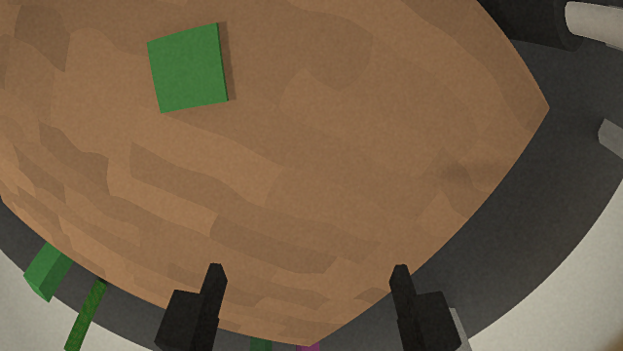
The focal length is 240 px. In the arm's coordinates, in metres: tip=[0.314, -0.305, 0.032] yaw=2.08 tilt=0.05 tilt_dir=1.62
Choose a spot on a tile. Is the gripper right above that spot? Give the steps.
Tile: at (188, 68)
Where the gripper would land: (303, 165)
Offset right in the picture ≈ -0.096 m
Offset up in the picture ≈ 0.097 m
Picture right, in the arm's axes = (cos(yaw), sin(yaw)) = (cos(2.08), sin(2.08)) = (-0.487, 0.873)
Picture up, in the arm's axes = (-sin(yaw), cos(yaw)) = (-0.873, -0.487)
Move = offset right × picture right + offset up × picture up = -0.096 × (-0.487, 0.873) + 0.097 × (-0.873, -0.487) = (-0.038, -0.131) m
Goal = tip + move = (0.314, -0.305) + (-0.038, -0.131) = (0.276, -0.436) m
Distance to move = √((-0.038)² + (-0.131)²) = 0.136 m
Lined up (within 0.02 m)? 0.136 ≥ 0.02, so no
